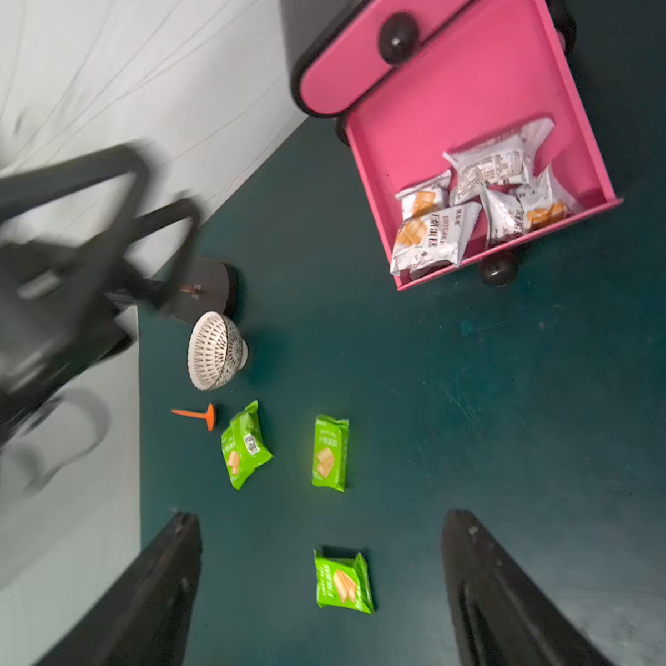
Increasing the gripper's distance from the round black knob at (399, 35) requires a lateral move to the left.
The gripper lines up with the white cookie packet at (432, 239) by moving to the right.
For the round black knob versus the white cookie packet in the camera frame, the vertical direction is up.
